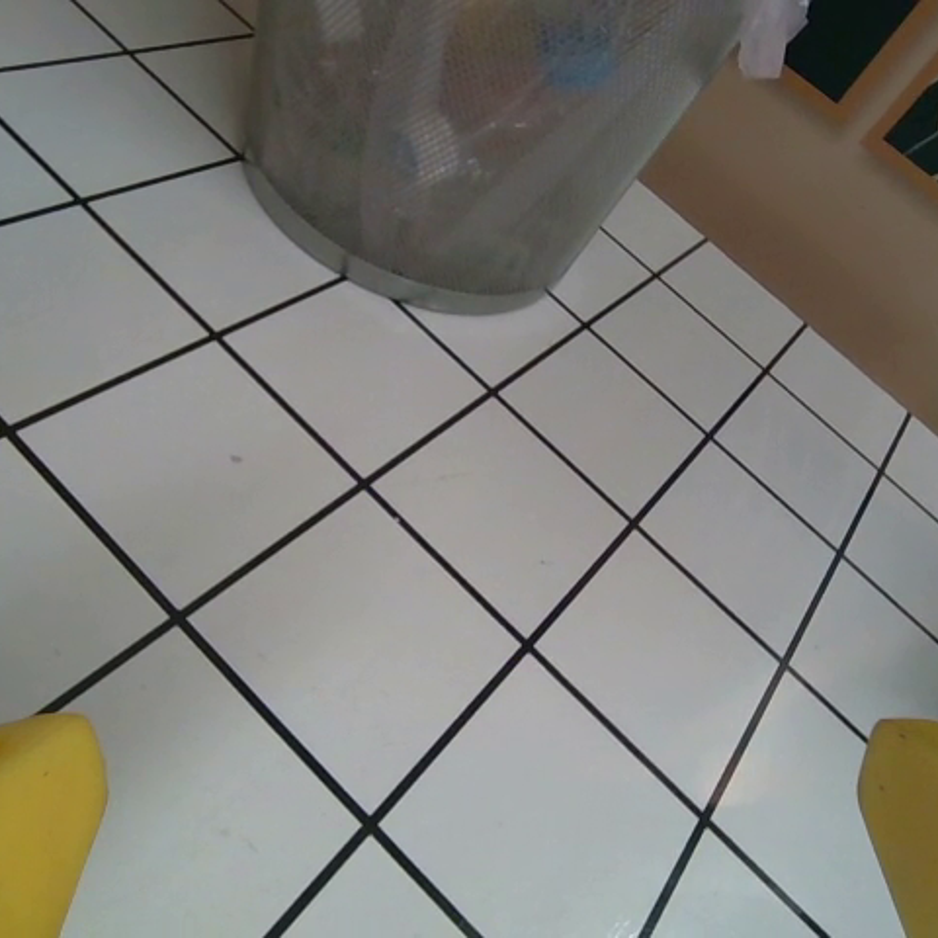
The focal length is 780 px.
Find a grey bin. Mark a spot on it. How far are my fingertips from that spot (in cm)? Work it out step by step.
Where the fingertips would meet: pixel (482, 754), depth ≈ 9.4 cm
Grey bin: pixel (446, 147), depth ≈ 33.6 cm
Forward = object depth - fingertip depth = 33.6 - 9.4 = 24.2 cm
Right of the fingertips ≈ -1.2 cm
Down from the fingertips ≈ -17.6 cm
Distance = √(forward² + right² + down²) = √(24.2² + (-1.2)² + (-17.6)²) = 29.9 cm
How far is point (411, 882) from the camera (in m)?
0.260
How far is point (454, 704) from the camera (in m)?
0.302
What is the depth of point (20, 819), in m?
0.079
